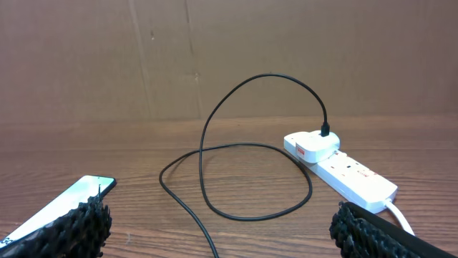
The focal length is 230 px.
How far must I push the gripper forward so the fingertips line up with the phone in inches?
9.7 in
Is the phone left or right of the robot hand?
left
